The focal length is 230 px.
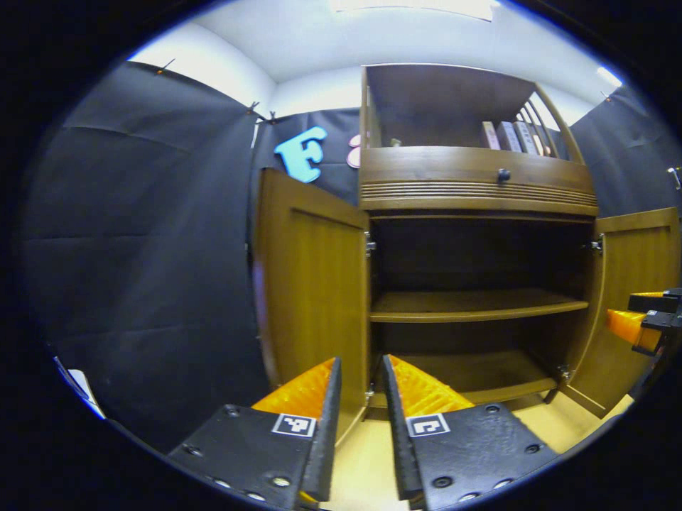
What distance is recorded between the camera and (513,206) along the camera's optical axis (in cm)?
31.7

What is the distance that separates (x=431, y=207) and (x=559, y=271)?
49.3 cm

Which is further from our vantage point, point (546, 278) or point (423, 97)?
point (423, 97)

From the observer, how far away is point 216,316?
28.47 inches

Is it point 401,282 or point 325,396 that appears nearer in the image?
point 325,396

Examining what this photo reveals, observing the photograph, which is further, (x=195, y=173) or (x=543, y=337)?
(x=195, y=173)

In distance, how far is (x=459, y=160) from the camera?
13.88 inches

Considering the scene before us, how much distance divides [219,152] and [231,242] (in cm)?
41.6

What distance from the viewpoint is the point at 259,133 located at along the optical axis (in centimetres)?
98.6

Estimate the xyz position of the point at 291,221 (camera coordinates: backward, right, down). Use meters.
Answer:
(-0.194, -0.044, -0.033)

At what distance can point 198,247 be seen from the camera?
2.249 feet

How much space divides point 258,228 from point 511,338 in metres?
0.862

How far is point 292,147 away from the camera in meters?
0.971

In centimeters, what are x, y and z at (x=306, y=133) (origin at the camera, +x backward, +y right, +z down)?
(-97.1, -19.0, -68.2)

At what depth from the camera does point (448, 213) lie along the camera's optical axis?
0.362 metres

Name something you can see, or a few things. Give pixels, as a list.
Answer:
- white ceiling (313,35)
- bright light panel (412,0)

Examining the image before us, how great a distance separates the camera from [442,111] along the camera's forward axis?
0.649m

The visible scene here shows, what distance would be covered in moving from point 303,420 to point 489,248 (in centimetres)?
74.6
